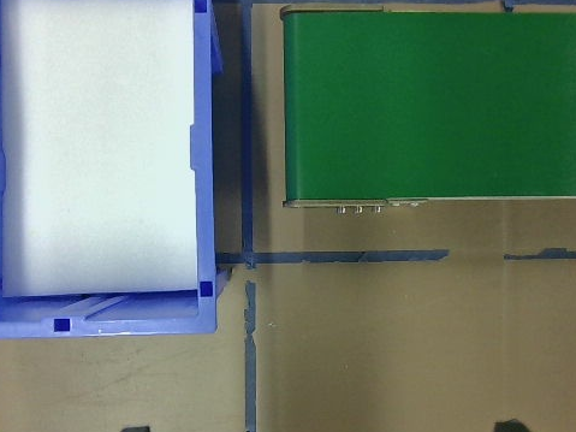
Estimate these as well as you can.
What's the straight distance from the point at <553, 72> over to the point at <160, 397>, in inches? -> Roughly 17.0 in.
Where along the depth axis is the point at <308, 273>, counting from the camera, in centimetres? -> Roughly 50.5 cm.
